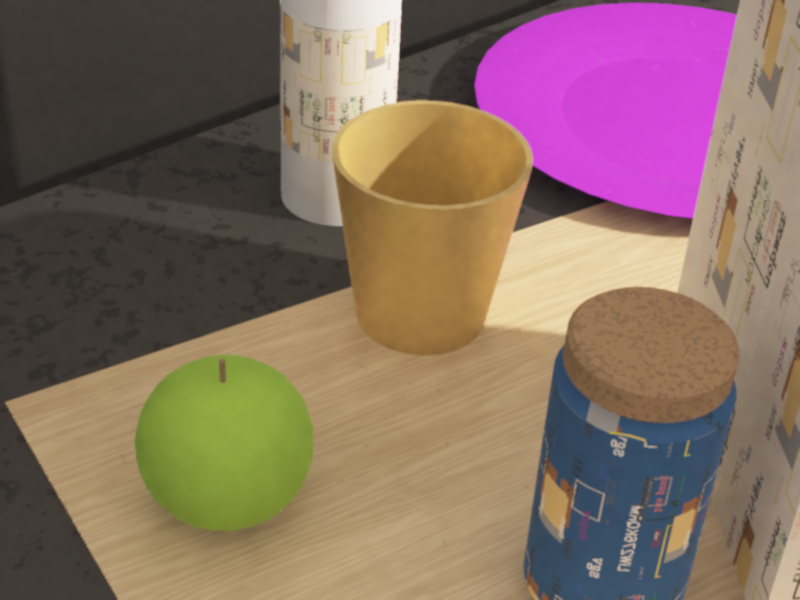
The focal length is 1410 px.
Would pixel column 669, row 71 be more than 200 cm from the camera in this shot? Answer yes or no.
No
From the camera's point of view, which is nearer: the jar at column 630, row 447 or the cup at column 422, row 248? Tell me briefly.
The jar, by the look of it.
i need the depth for the plate at column 615, row 97
I need it in centimeters. Tell me briefly.
I'd estimate 86.1 cm.
Using depth, how far is the plate at column 615, row 97 from the cup at column 422, row 248? I need it in centimeters. Tell me briefly.
Estimated: 29.0 cm.
How far does pixel column 723, row 344 sit from pixel column 669, row 71? I need it in centimeters. Tell me briefly.
44.2 cm or so.
Give me the depth of pixel column 723, row 344. I need it in centimeters. Tell me briefly.
I'd say 48.2 cm.
How far does the camera sit from pixel column 799, row 467? I need it in centimeters. Tell me briefly.
Its depth is about 50.1 cm.
Please report the distance between the lens and pixel column 438, row 372. I need it in centimeters. Tell me briefly.
Roughly 65.9 cm.
